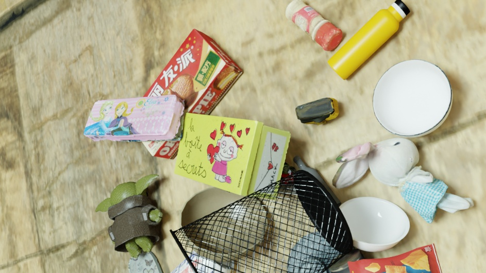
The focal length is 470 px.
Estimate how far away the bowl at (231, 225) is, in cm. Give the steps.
Endpoints: (187, 239), (266, 198)
Actual size ≈ 15.7 cm
Apparent size = √((266 - 187)² + (239 - 198)²) = 89 px
Depth = focal length × actual size / apparent size = 470 × 15.7 / 89 = 82.9 cm
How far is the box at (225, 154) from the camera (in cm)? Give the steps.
Endpoints: (179, 143), (283, 168)
Actual size ≈ 18.4 cm
Apparent size = √((283 - 179)² + (168 - 143)²) = 107 px
Depth = focal length × actual size / apparent size = 470 × 18.4 / 107 = 80.8 cm
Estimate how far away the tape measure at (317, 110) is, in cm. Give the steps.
Endpoints: (297, 118), (338, 105)
Actual size ≈ 7.1 cm
Apparent size = √((338 - 297)² + (118 - 105)²) = 43 px
Depth = focal length × actual size / apparent size = 470 × 7.1 / 43 = 77.6 cm
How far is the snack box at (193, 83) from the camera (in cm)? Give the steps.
Endpoints: (220, 47), (143, 144)
Actual size ≈ 24.3 cm
Apparent size = √((220 - 143)² + (144 - 47)²) = 124 px
Depth = focal length × actual size / apparent size = 470 × 24.3 / 124 = 92.1 cm
